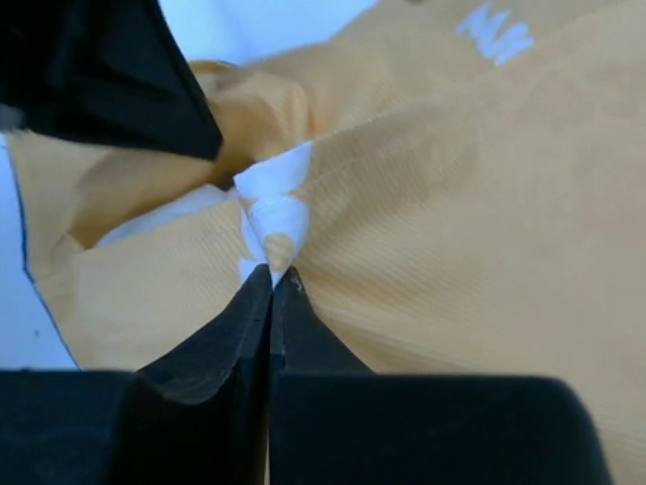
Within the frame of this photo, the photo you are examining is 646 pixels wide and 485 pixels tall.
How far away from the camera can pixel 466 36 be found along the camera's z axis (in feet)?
0.95

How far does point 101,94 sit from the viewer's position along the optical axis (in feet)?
0.64

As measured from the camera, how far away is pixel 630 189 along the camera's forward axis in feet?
0.86

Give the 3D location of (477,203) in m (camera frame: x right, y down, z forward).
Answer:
(0.071, -0.018, 0.253)

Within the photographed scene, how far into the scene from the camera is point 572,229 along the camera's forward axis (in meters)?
0.26

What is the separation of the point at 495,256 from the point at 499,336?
0.04 meters

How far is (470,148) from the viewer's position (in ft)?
0.84

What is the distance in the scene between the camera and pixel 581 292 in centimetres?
25.2

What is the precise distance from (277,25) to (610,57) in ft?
0.71

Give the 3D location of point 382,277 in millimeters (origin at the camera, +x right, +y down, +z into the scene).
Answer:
(23, 13, 215)

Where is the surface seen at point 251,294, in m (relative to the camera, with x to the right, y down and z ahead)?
(-0.016, 0.011, 0.118)

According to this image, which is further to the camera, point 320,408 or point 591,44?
point 591,44

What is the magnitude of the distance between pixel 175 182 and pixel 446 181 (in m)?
0.13

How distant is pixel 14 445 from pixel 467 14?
0.32 m

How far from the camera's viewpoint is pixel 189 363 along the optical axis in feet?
0.27

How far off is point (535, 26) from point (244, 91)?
6.32 inches

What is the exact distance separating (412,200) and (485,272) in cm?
4.7

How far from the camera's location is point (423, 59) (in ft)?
0.92

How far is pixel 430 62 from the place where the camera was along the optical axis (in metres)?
0.28

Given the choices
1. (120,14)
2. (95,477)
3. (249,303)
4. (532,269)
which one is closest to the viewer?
(95,477)

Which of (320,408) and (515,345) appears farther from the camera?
(515,345)

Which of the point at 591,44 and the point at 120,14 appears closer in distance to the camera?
the point at 120,14

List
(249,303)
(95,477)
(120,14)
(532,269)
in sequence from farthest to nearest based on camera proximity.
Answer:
1. (532,269)
2. (120,14)
3. (249,303)
4. (95,477)
